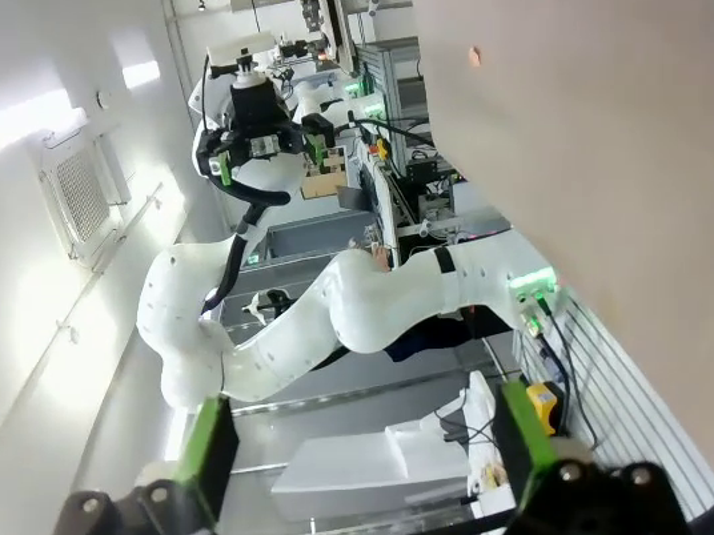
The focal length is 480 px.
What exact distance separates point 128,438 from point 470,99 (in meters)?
2.824

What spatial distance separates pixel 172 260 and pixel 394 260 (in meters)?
1.619

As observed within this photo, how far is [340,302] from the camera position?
2.371 feet

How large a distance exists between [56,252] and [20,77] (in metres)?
1.018

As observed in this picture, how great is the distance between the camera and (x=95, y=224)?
274.0cm

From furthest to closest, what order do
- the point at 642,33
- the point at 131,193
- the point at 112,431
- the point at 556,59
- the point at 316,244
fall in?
the point at 316,244 → the point at 131,193 → the point at 112,431 → the point at 556,59 → the point at 642,33

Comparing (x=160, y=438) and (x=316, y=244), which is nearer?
(x=160, y=438)

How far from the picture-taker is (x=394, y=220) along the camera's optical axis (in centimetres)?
225.6

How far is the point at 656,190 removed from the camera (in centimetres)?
28.9

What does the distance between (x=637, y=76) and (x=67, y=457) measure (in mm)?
2562

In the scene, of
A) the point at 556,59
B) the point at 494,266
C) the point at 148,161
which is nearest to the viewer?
the point at 556,59

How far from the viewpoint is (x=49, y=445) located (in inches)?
72.11

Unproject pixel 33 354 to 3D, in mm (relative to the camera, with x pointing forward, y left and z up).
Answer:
(1892, 1535, -421)

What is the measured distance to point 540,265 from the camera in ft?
2.464

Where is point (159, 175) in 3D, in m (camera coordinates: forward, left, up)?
(4.032, 1.790, 0.842)

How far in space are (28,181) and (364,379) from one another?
2.856 metres

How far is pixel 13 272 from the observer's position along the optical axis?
1859 millimetres

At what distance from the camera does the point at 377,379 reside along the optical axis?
3827 mm

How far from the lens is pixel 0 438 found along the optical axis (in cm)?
150.8

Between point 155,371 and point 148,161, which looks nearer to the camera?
point 155,371

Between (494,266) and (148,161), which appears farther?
(148,161)

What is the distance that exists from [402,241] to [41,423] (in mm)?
1983

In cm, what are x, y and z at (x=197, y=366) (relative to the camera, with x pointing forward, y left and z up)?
(77.4, 27.1, -17.0)
